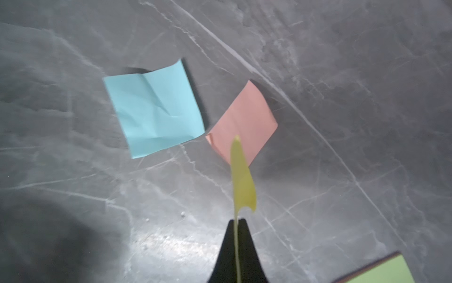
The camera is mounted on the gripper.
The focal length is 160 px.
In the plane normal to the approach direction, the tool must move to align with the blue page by 8.3 centimetres left and 4.9 centimetres up.
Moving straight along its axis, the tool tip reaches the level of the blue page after 10.0 centimetres.
